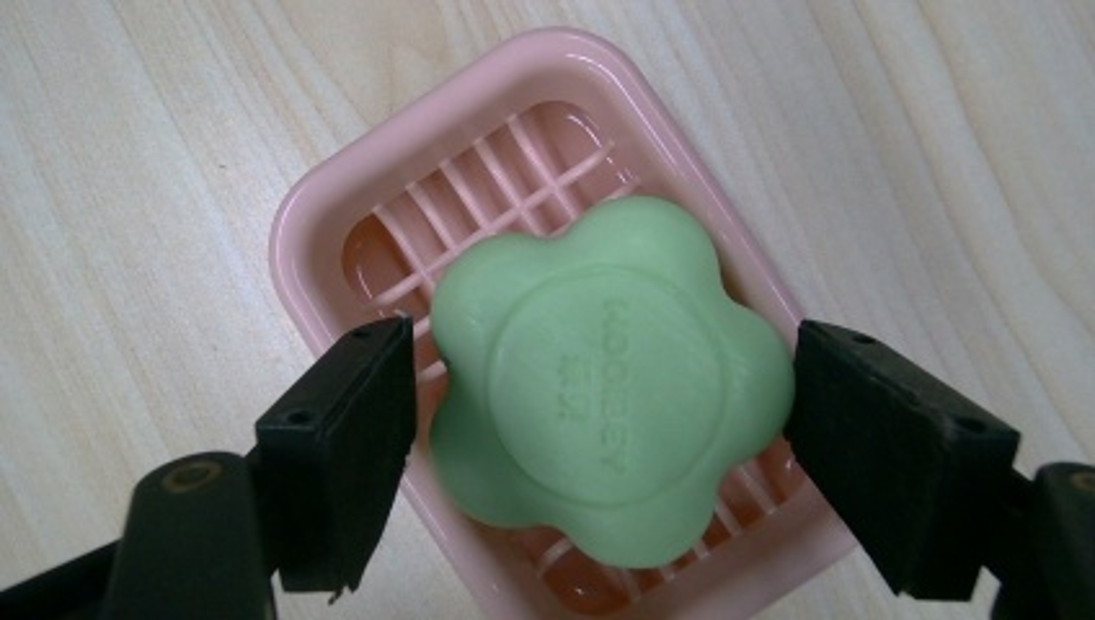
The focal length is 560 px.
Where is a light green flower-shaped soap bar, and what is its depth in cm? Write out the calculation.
Location: (621, 381)
Endpoints: (612, 202), (612, 564)
Size in the image = 564 - 202 = 362 px
Physical size: about 6.1 cm
Distance = focal length * physical size / size in the image = 560 * 6.1 / 362 = 9.4 cm
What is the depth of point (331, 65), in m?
0.14
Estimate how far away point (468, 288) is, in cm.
8.3
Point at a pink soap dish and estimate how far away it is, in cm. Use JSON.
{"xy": [541, 135], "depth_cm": 12.5}
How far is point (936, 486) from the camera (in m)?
0.06
